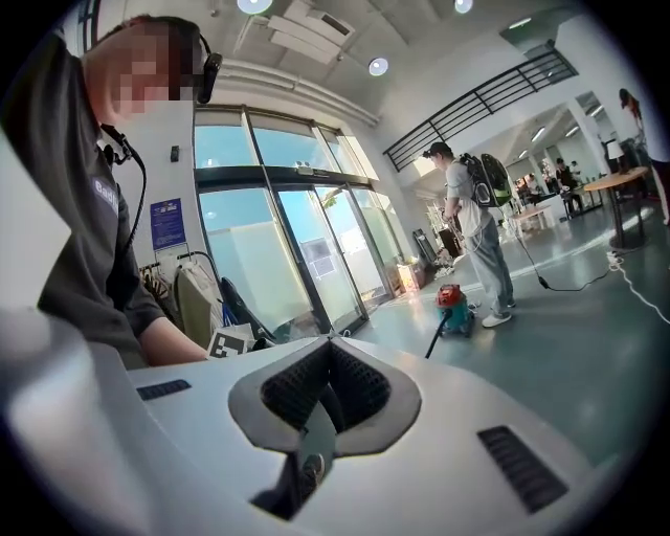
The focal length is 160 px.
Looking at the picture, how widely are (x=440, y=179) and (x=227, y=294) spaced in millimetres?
5969

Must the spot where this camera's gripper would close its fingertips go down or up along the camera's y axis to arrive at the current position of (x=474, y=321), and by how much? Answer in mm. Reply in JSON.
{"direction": "down", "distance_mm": 540}

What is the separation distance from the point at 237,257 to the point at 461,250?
591.3cm

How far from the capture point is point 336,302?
7.550ft

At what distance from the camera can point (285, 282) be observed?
195.4 centimetres

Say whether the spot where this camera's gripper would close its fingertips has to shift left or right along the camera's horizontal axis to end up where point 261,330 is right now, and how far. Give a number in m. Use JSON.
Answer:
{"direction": "left", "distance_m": 0.530}

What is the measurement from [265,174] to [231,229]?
0.972 m

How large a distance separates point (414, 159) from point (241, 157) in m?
4.422

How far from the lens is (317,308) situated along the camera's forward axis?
205.0 cm

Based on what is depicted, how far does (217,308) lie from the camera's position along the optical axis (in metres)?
0.811

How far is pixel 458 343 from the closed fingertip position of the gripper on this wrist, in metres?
1.648

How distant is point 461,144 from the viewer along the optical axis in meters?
2.759

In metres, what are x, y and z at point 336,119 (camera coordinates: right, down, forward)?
(0.101, -3.930, 3.463)

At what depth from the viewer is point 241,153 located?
2014 millimetres

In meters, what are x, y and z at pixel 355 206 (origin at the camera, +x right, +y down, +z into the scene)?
(0.455, -1.144, 3.088)

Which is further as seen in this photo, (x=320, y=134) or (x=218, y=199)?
(x=320, y=134)

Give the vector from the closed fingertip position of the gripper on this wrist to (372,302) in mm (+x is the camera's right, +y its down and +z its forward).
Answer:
(703, 636, 2617)

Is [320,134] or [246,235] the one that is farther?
[320,134]

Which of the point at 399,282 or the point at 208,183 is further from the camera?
the point at 399,282

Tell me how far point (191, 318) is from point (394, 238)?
12.611ft

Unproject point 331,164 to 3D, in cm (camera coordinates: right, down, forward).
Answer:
(-3.5, -219.0, 319.8)

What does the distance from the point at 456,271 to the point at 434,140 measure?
11.653 feet

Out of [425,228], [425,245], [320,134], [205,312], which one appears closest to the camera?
[205,312]

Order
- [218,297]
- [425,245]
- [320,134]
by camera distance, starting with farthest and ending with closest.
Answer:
[425,245] → [320,134] → [218,297]

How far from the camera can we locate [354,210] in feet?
10.102

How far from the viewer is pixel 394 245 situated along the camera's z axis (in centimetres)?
362.6

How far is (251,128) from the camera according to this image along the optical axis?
6.948 ft
